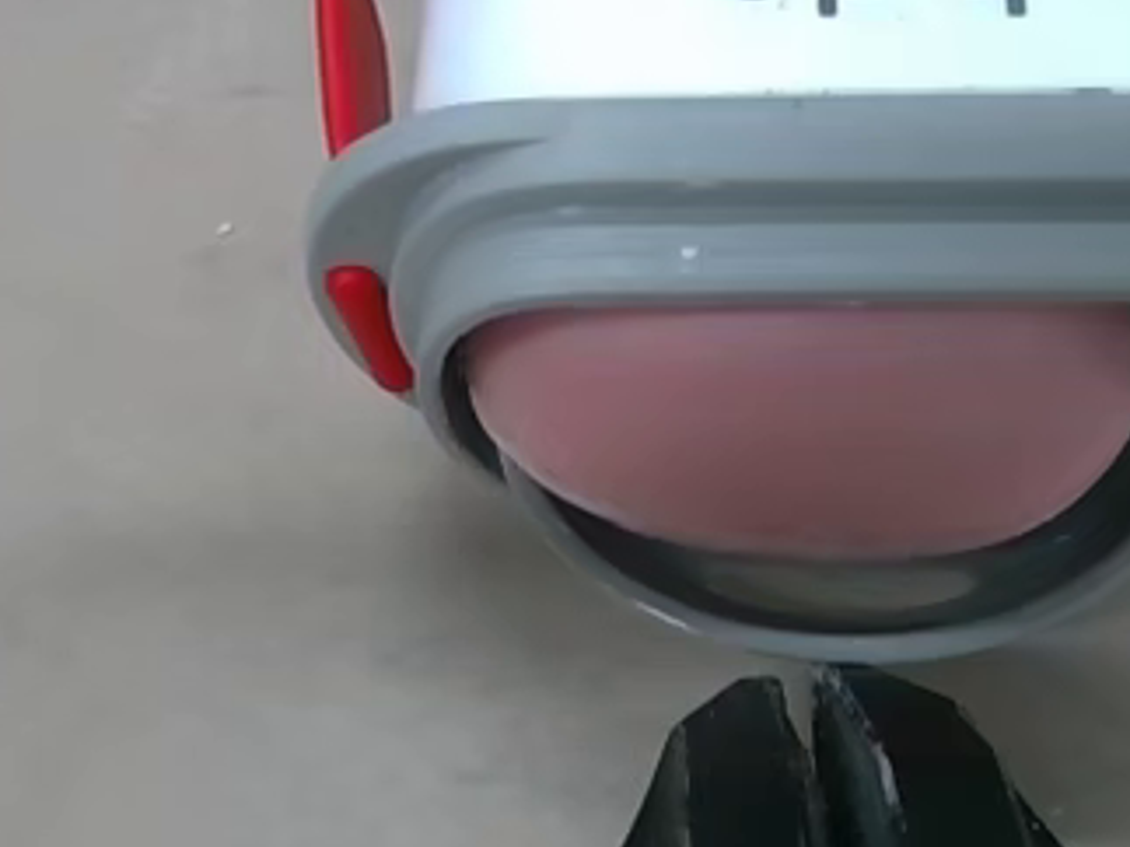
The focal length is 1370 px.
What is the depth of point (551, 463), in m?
0.084
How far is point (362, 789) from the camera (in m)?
0.106
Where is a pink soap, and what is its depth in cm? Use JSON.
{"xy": [774, 432], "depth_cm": 8.2}
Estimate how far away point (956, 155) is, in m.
0.080
